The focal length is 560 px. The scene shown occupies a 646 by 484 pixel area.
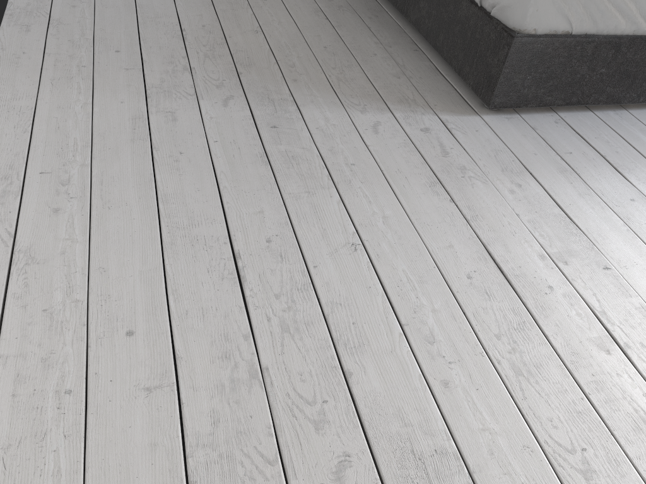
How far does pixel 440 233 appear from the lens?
1.60m

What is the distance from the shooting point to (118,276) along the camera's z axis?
4.38ft

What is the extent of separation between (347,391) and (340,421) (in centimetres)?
7

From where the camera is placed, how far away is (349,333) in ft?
4.24

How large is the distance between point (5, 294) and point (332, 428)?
2.61 ft

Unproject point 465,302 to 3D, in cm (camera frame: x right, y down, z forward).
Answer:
(36, 16, 141)

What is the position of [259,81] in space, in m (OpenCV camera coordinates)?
(-0.24, -0.60, 2.13)

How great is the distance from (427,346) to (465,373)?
10cm

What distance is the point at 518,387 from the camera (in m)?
1.24

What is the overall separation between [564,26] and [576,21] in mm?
43

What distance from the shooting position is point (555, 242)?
1.63 meters

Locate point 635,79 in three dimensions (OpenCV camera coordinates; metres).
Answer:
(1.23, -0.64, 2.21)

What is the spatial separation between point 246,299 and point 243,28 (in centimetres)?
158

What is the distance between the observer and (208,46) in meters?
2.30

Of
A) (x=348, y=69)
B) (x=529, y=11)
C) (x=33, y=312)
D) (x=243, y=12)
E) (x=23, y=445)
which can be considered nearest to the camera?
(x=23, y=445)

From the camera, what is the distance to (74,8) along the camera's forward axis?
94.8 inches

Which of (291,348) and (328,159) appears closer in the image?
(291,348)

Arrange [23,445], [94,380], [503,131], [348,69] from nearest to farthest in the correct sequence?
[23,445], [94,380], [503,131], [348,69]

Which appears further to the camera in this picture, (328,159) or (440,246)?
(328,159)

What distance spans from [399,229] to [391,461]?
692 mm

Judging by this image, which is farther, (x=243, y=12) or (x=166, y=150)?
(x=243, y=12)

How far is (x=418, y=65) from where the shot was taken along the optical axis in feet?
7.89

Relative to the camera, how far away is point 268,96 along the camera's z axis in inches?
80.9
